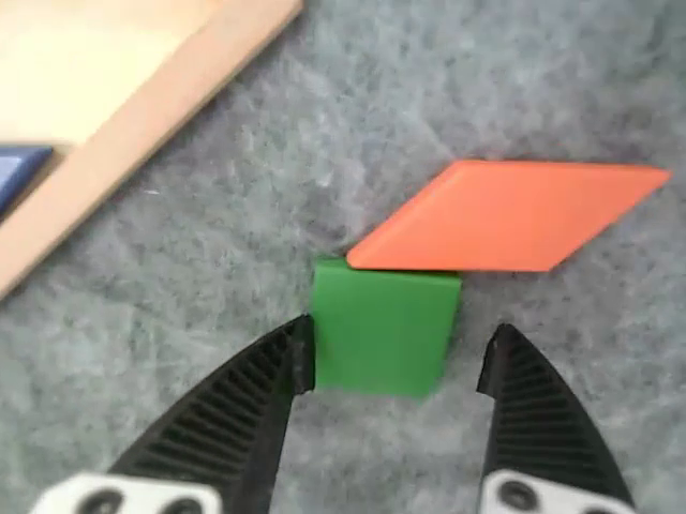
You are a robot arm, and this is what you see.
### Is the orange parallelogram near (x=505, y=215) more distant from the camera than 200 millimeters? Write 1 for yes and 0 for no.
0

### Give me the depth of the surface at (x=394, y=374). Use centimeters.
12.0 centimeters

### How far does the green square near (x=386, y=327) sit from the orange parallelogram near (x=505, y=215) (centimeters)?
3.8 centimeters

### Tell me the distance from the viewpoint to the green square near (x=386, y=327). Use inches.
4.6 inches

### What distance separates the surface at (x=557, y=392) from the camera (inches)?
3.9 inches

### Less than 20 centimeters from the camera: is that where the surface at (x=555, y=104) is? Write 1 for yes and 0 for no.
1

